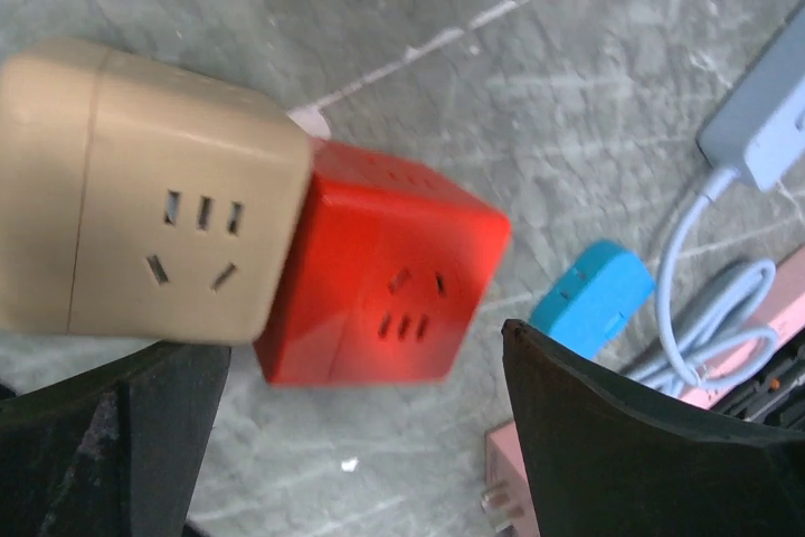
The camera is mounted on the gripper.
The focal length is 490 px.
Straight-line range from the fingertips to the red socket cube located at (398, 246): 37 millimetres.
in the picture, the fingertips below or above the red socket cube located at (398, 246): Below.
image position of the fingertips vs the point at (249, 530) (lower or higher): Higher.
